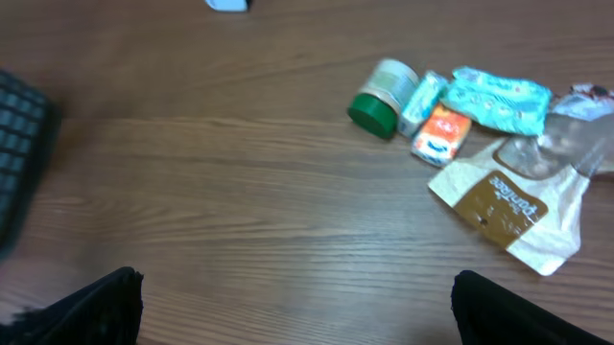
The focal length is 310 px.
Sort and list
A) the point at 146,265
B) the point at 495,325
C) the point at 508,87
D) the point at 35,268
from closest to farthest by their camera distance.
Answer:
1. the point at 495,325
2. the point at 508,87
3. the point at 146,265
4. the point at 35,268

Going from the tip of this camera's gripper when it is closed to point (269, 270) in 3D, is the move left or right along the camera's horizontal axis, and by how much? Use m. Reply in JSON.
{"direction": "left", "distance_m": 0.049}

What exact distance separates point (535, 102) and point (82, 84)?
81.6 cm

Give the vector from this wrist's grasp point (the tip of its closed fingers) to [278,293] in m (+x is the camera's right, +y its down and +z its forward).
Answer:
(-0.034, 0.130, 0.323)

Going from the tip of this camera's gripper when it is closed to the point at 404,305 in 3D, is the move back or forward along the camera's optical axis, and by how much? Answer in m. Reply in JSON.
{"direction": "forward", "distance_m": 0.277}

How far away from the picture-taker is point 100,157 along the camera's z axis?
590mm

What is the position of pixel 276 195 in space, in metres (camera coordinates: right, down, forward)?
(-0.041, 0.035, 0.462)

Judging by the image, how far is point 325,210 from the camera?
0.434m

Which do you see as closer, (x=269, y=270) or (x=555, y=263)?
(x=555, y=263)

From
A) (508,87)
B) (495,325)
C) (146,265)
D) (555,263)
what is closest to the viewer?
(495,325)

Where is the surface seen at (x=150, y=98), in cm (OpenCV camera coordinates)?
(-29.6, -14.0, 59.6)

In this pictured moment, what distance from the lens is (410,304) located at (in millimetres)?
370

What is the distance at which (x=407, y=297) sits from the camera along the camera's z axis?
37.4 centimetres

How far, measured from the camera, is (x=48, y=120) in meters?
0.622

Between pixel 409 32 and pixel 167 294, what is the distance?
544 millimetres

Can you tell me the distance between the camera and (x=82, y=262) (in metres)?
0.532

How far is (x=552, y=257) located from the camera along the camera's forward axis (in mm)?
309

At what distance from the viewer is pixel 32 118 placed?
0.593m

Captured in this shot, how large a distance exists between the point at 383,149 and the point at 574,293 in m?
0.263

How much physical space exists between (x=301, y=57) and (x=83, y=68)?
0.511 meters

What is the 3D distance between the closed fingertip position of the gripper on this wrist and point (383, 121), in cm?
32.6

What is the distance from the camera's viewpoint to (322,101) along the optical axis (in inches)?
19.12

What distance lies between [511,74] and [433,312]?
0.327 meters

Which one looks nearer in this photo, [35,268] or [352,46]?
[352,46]

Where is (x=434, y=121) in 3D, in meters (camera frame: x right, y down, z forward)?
(0.168, -0.065, 0.401)

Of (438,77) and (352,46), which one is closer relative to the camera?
(438,77)

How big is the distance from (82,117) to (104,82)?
0.084m
